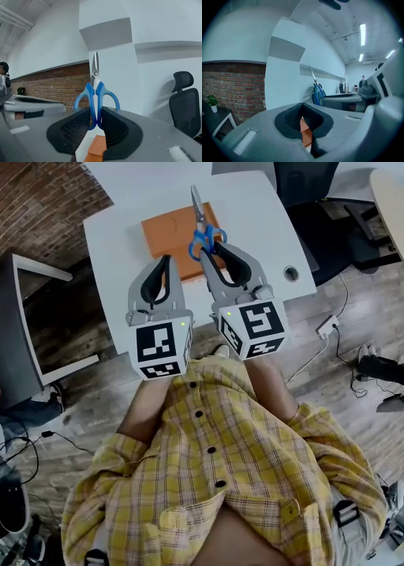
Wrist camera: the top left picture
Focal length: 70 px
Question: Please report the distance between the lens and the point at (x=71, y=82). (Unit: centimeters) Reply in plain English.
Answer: Somewhere near 91.0 centimetres.

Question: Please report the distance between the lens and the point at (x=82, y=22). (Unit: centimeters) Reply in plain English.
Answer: Somewhere near 46.5 centimetres.

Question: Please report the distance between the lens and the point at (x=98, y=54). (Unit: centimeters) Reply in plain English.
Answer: Somewhere near 60.0 centimetres.

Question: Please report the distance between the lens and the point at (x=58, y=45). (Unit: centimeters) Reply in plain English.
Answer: Somewhere near 79.4 centimetres.

